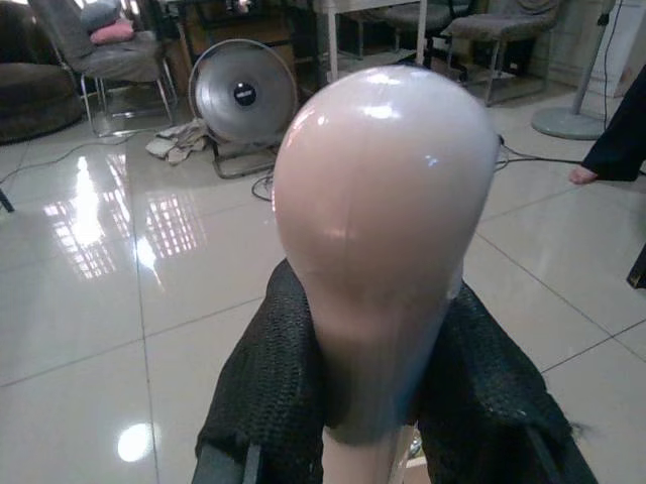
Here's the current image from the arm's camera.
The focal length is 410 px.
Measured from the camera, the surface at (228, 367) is 6.8 centimeters away.
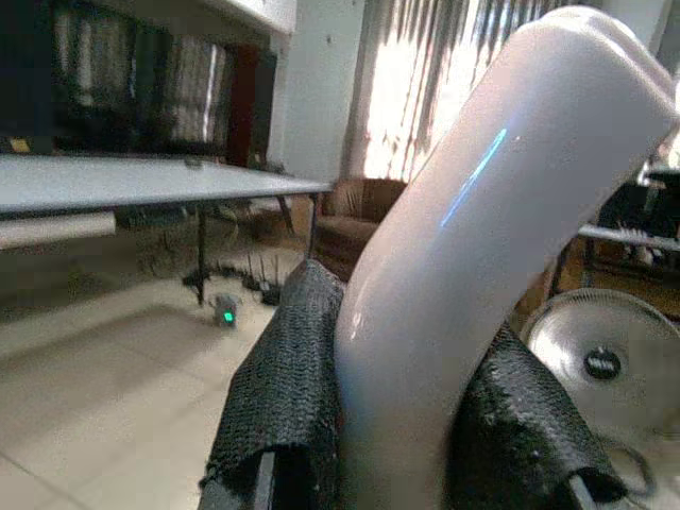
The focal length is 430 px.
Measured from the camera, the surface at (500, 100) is 6.5 centimeters away.
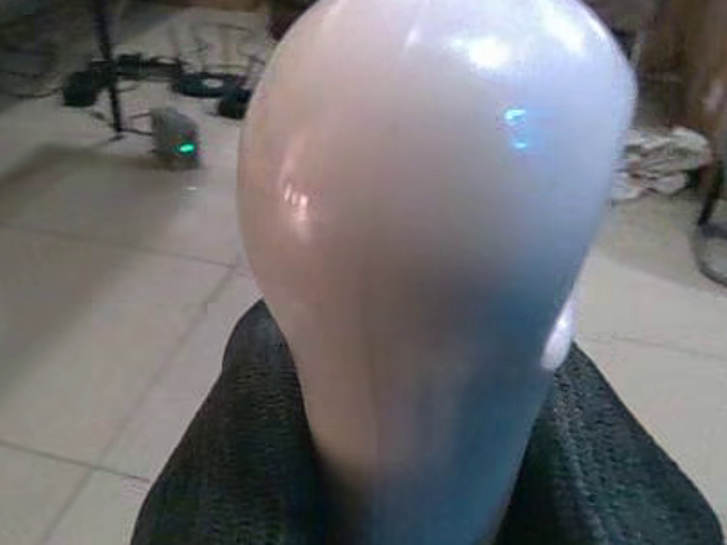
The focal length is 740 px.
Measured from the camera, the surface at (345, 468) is 6.2 centimeters away.
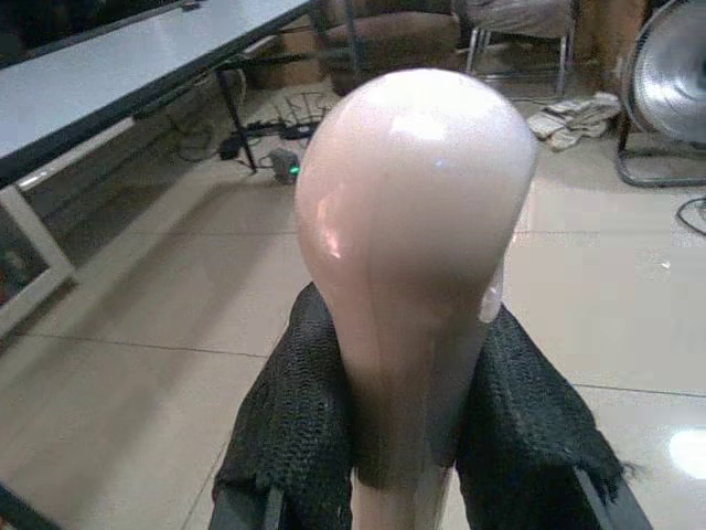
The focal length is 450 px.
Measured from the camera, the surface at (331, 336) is 6.8 centimeters away.
